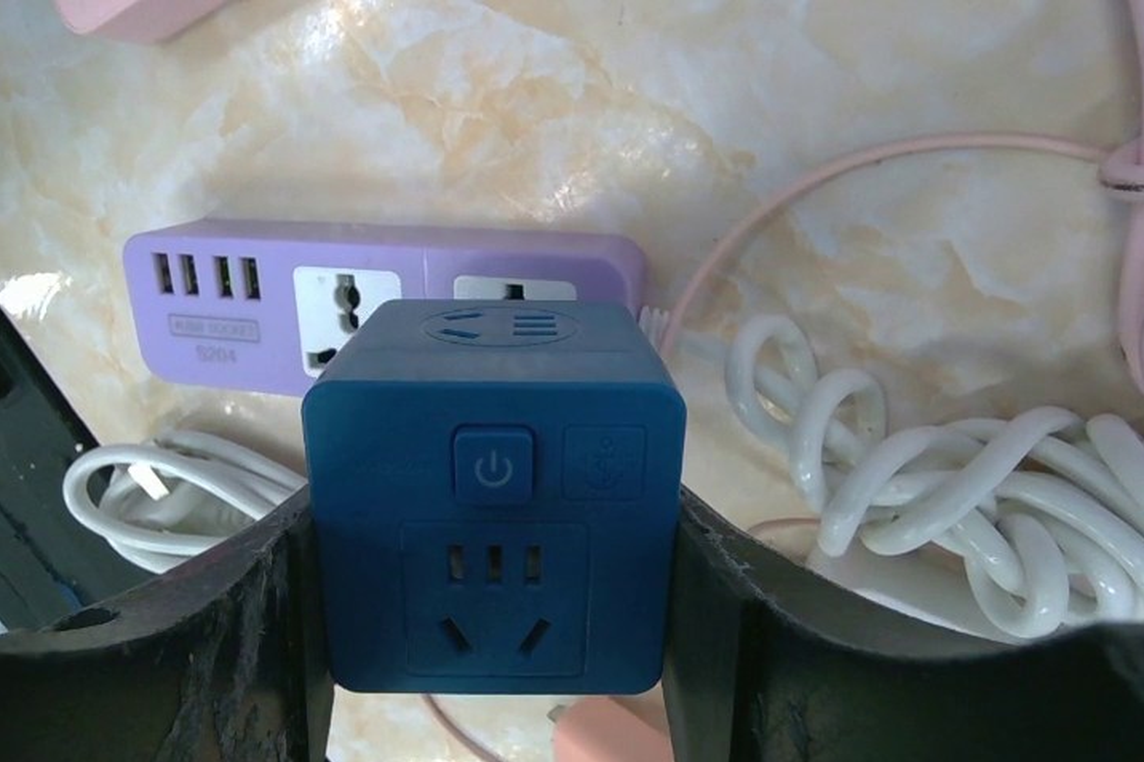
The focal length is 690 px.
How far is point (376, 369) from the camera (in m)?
0.108
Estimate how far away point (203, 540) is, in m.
0.246
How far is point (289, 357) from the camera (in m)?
0.210
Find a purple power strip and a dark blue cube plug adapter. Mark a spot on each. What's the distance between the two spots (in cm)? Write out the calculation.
Purple power strip: pixel (213, 267), depth: about 20.7 cm
Dark blue cube plug adapter: pixel (494, 411), depth: about 10.4 cm
Difference in the image plane: about 9.7 cm
Depth difference = 20.7 - 10.4 = 10.3 cm
Total distance = sqrt(difference in the image plane^2 + depth difference^2) = sqrt(9.7^2 + 10.3^2) = 14.1 cm
